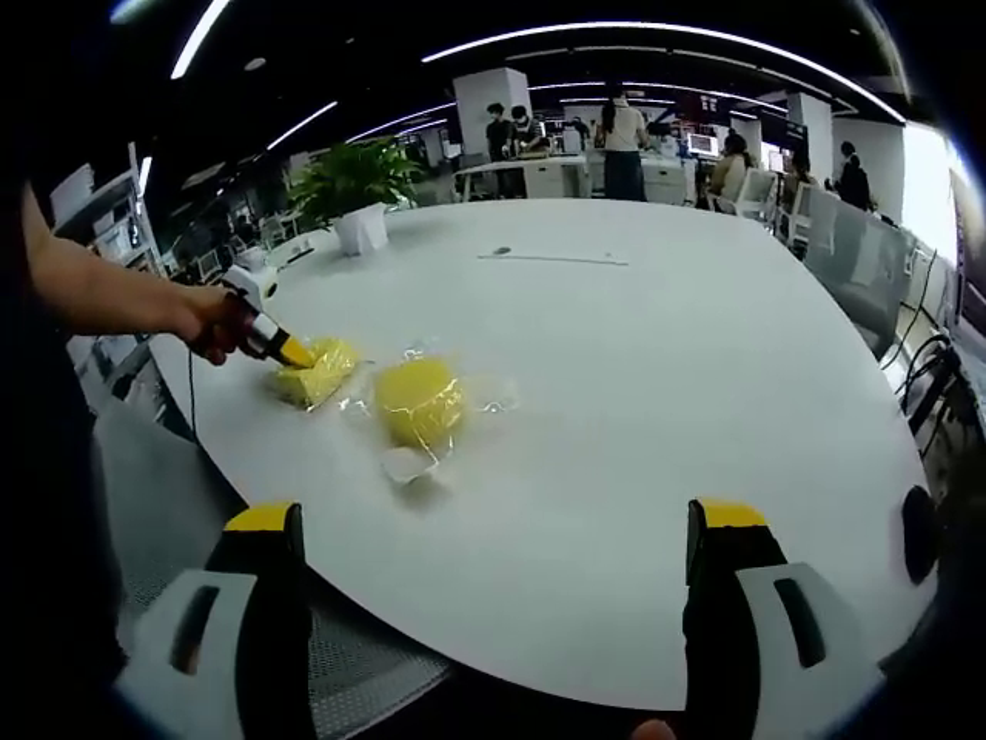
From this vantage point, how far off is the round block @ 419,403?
approx. 10 inches
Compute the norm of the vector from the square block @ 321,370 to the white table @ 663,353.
approx. 15 inches
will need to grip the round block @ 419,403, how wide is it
approx. 3 inches
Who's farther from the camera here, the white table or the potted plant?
the potted plant
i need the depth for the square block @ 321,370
approx. 13 inches
